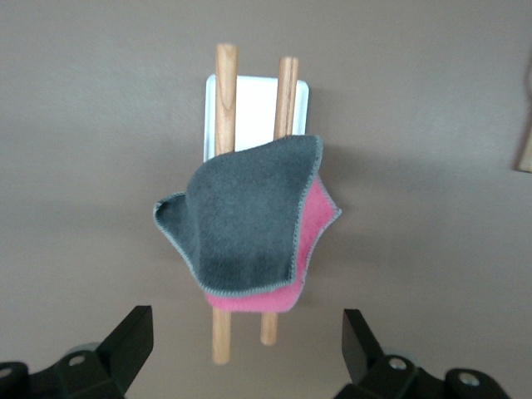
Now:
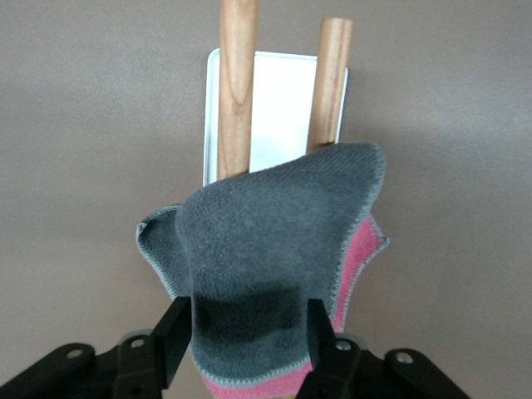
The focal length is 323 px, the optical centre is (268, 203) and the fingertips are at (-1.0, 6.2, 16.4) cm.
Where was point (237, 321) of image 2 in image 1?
[228, 249]
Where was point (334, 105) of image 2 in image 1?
[289, 111]
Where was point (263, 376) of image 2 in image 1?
[246, 291]
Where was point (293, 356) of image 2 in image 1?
[267, 280]
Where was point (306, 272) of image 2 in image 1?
[274, 220]
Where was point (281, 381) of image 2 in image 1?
[259, 298]
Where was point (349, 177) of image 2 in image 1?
[298, 155]
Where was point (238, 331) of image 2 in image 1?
[228, 255]
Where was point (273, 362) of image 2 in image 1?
[253, 281]
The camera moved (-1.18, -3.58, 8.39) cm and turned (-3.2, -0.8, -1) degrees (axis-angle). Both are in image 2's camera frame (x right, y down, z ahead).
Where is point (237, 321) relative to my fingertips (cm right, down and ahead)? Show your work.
In image 1: (228, 249)
Lens distortion: small
Corrected for the turn = (228, 249) rotated by (3.2, 0.8, 1) degrees = (232, 230)
Parallax in y = 230 - 321 = -91 px
Pixels from centre = 230 - 203 = 27 px
Depth = (focal length × move down - pixels from centre × move ahead) / parallax = (323 × (-3.58) - 27 × 8.39) / (-91) = (-1156.34 - 226.53) / (-91) = -1382.87 / (-91) = 15.2 cm
Right of the camera = (x - centre x) × depth / focal length = (237 - 268) × 15.2 / 323 = -1.5 cm
Down from the camera = (y - centre y) × depth / focal length = (321 - 203) × 15.2 / 323 = 5.6 cm
Offset = (right, down, depth) - fingertips = (-1.5, 5.6, 15.2) - (-1.0, 6.2, 16.4) = (-0.5, -0.6, -1.2) cm
Would closing now pinch that exact spot? yes
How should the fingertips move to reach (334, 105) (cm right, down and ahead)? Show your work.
In image 1: (289, 111)
Lens distortion: small
Corrected for the turn = (289, 111) rotated by (3.2, 0.8, 1) degrees = (296, 91)
Parallax in x = 296 - 334 = -38 px
Pixels from centre = 296 - 268 = 28 px
Depth = (focal length × move right - pixels from centre × move ahead) / parallax = (323 × (-1.18) - 28 × 8.39) / (-38) = (-381.14 - 234.92) / (-38) = -616.06 / (-38) = 16.2 cm
Right of the camera = (x - centre x) × depth / focal length = (334 - 268) × 16.2 / 323 = 3.3 cm
Down from the camera = (y - centre y) × depth / focal length = (105 - 203) × 16.2 / 323 = -4.9 cm
Offset = (right, down, depth) - fingertips = (3.3, -4.9, 16.2) - (-1.0, 6.2, 16.4) = (4.3, -11.1, -0.2) cm
Would closing now pinch that exact spot? no
